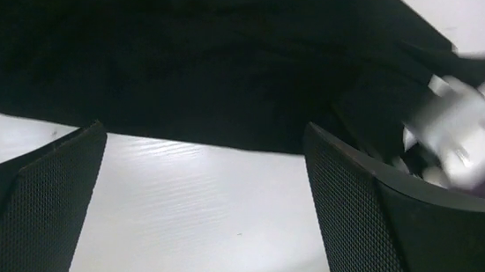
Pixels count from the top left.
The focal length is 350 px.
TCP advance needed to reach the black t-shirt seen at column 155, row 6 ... 114 mm
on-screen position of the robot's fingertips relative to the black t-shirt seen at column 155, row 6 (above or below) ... Below
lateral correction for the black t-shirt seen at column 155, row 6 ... Left
